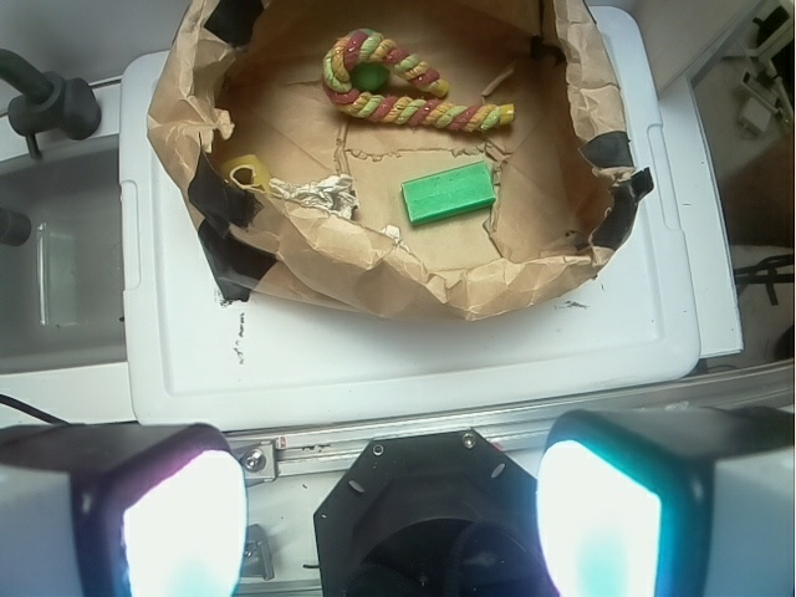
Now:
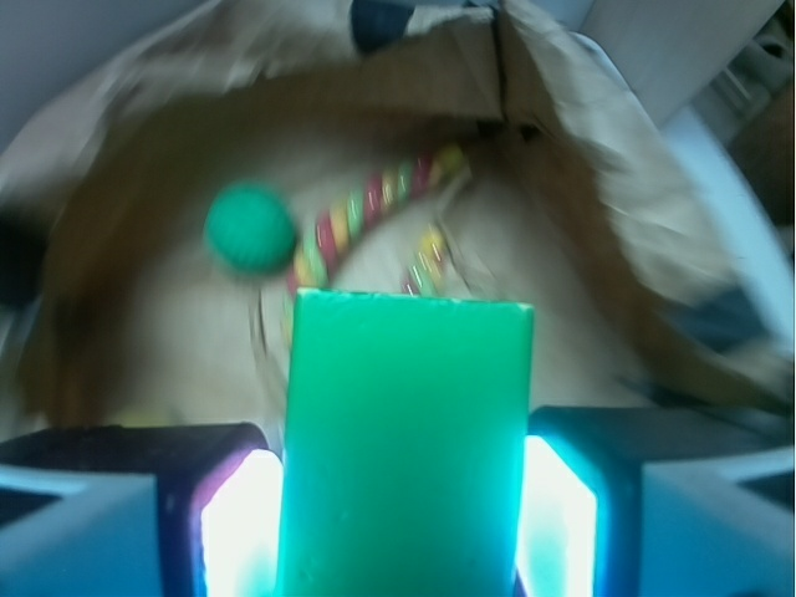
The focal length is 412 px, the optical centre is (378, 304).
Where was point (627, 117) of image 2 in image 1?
[590, 34]
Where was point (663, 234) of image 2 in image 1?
[590, 102]
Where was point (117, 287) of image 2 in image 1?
[257, 78]
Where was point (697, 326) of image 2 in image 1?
[591, 153]
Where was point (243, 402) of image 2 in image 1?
[317, 174]
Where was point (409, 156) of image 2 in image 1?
[478, 53]
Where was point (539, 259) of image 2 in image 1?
[539, 148]
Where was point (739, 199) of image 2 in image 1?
[699, 161]
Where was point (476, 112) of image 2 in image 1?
[526, 27]
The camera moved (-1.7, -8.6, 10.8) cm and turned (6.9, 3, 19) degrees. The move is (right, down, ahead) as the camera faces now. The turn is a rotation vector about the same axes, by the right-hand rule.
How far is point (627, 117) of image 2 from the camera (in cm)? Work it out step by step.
Match in image 1: (590, 34)
Lens distortion: too large to triangulate
Depth by eye ≈ 10.6 cm
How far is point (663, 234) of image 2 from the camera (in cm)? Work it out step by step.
Match in image 1: (590, 102)
Lens distortion: too large to triangulate
Depth by eye ≈ 11.0 cm
